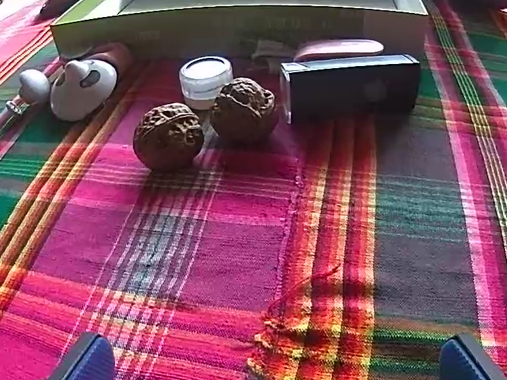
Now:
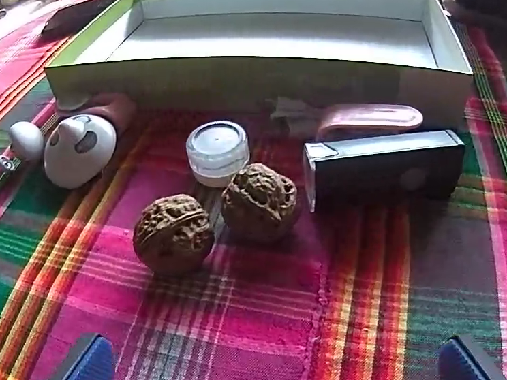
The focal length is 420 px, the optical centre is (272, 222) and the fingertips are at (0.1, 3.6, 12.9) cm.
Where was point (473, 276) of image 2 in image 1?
[435, 169]
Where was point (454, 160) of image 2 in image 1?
[412, 78]
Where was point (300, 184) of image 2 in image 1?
[277, 98]
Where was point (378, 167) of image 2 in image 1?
[344, 80]
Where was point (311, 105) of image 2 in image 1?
[288, 46]
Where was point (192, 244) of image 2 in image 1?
[185, 138]
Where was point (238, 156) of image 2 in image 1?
[224, 80]
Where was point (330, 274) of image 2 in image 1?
[306, 165]
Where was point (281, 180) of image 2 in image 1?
[261, 88]
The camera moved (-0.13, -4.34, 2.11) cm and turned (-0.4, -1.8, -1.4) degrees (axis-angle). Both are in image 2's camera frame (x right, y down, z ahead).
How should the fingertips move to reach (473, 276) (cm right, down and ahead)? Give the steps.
Match in image 1: (435, 169)
Lens distortion: too large to triangulate
Estimated depth ≈ 14.7 cm
Right of the camera ≈ 7.7 cm
Down from the camera ≈ 2.1 cm
Offset = (right, down, depth) − fingertips = (7.7, 2.1, 14.7) − (0.1, 3.6, 12.9) = (7.6, -1.5, 1.8) cm
Between the fingers? no
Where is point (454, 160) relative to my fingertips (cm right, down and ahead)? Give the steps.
Match in image 1: (412, 78)
Lens distortion: too large to triangulate
Estimated depth ≈ 15.9 cm
Right of the camera ≈ 7.4 cm
Down from the camera ≈ -2.5 cm
Offset = (right, down, depth) − fingertips = (7.4, -2.5, 15.9) − (0.1, 3.6, 12.9) = (7.3, -6.1, 3.0) cm
Between the fingers? no
